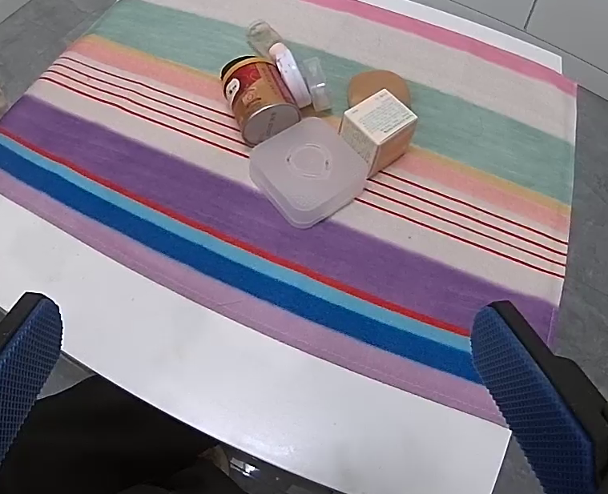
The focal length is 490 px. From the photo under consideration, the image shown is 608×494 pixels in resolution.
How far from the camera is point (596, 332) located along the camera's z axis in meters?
0.867

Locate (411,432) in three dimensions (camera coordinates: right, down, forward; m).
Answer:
(0.078, 0.137, 0.336)

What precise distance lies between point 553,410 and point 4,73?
1.387 m

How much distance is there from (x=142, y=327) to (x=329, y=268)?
0.152 metres

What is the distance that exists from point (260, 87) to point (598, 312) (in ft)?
2.812

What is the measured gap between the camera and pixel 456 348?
1.199ft

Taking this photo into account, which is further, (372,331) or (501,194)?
(501,194)

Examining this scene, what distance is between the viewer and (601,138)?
1.101 meters

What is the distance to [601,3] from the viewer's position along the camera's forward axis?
3.129 feet

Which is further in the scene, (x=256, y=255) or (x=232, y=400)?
(x=256, y=255)

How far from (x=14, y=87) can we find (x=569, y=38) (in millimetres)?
1465

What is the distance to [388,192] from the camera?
1.403 feet

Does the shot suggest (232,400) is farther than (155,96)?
No

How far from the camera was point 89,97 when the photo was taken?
45.6 cm

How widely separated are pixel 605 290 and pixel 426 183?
0.733 meters

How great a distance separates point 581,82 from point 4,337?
56.94 inches

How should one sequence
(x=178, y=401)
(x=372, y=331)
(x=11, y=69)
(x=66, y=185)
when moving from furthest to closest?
(x=11, y=69)
(x=66, y=185)
(x=372, y=331)
(x=178, y=401)

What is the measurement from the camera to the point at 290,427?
0.334 metres

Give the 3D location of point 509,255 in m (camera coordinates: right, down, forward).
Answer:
(0.179, 0.012, 0.406)

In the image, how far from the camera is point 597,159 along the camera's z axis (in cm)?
106.9

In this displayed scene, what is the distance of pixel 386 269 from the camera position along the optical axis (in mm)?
394

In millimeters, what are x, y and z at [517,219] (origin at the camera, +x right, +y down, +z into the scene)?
(196, -19, 423)

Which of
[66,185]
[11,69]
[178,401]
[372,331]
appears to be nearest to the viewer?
[178,401]
